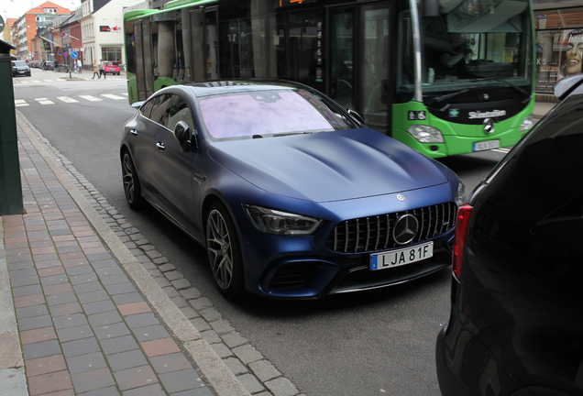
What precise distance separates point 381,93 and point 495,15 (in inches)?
76.8

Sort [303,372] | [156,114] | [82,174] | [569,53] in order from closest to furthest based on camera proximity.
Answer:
1. [303,372]
2. [156,114]
3. [82,174]
4. [569,53]

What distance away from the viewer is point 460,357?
2.11 meters

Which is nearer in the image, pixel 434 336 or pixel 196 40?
pixel 434 336

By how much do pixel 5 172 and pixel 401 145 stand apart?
4.11m

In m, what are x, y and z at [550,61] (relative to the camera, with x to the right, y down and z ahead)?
(8.54, -4.49, 20.25)

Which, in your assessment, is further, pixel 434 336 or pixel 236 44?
pixel 236 44

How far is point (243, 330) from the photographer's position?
394 centimetres

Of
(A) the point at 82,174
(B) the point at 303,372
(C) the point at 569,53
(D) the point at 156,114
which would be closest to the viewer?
(B) the point at 303,372

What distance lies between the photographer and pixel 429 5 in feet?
24.3

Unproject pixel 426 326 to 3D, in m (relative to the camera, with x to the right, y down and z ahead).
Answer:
(0.86, 0.82, 3.92)

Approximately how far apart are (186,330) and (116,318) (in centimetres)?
50

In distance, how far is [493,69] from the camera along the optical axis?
8.62 m

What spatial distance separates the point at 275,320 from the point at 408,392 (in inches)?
46.9

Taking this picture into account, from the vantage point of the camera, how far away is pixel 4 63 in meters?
6.21

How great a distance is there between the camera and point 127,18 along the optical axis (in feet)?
59.8

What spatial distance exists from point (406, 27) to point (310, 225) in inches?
197

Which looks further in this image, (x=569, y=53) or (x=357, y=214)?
(x=569, y=53)

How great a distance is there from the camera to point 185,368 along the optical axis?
10.8 feet

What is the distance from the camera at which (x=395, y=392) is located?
3.14 m

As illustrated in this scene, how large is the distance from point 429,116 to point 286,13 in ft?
11.6

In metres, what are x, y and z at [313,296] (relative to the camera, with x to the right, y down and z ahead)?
(0.14, 0.63, 3.94)

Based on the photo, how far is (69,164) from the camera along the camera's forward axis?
10359 mm
